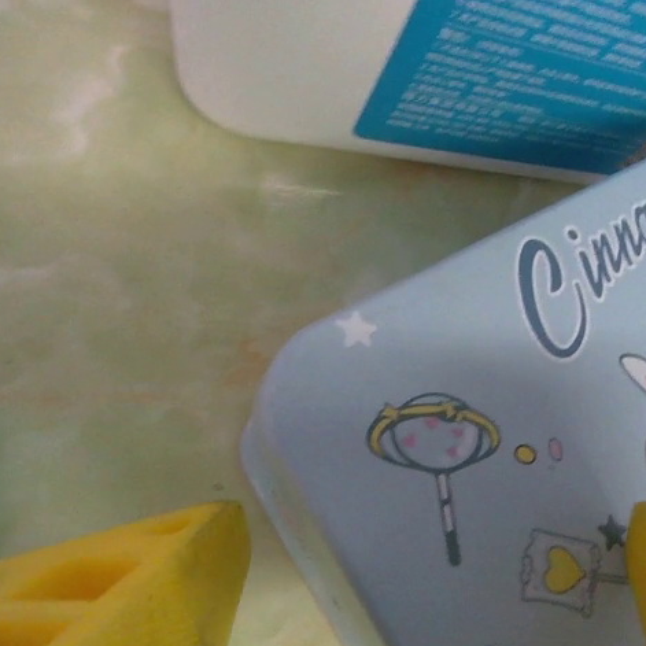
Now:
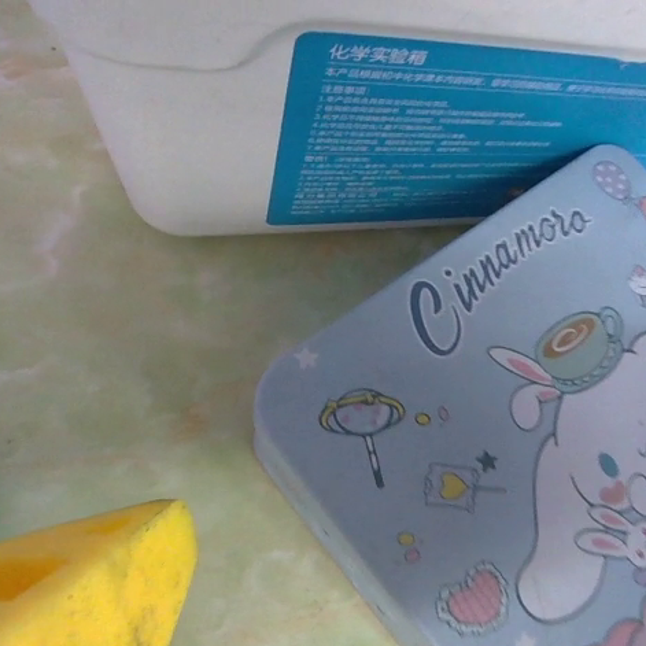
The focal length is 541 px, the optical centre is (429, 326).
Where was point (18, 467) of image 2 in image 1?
[18, 397]
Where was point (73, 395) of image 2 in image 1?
[96, 311]
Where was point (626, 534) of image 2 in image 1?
out of view
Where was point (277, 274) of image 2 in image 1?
[358, 193]
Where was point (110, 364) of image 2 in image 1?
[147, 276]
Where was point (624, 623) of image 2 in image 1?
out of view
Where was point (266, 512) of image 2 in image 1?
hidden
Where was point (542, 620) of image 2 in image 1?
out of view
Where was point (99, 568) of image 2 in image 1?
on the gripper
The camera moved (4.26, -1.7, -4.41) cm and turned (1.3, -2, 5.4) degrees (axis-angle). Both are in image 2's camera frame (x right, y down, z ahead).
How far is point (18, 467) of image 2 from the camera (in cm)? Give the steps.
Same point in image 1: (18, 397)
Lens distortion: small
Corrected for the turn = (18, 397) rotated by (-1.3, 2, -5.4) degrees = (54, 444)
Parallax in x = 54 − 18 = 36 px
Pixels from centre = 54 − 429 = -375 px
Depth = (focal length × move right − pixels from centre × move ahead) / parallax = (541 × 4.26 − (-375) × (-4.41)) / 36 = (2304.66 − 1653.75) / 36 = 650.91 / 36 = 18.1 cm
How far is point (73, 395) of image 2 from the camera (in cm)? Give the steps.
Same point in image 1: (96, 311)
Lens distortion: small
Corrected for the turn = (96, 311) rotated by (-1.3, 2, -5.4) degrees = (122, 353)
Parallax in x = 122 − 73 = 49 px
Pixels from centre = 122 − 429 = -307 px
Depth = (focal length × move right − pixels from centre × move ahead) / parallax = (541 × 4.26 − (-307) × (-4.41)) / 49 = (2304.66 − 1353.87) / 49 = 950.79 / 49 = 19.4 cm
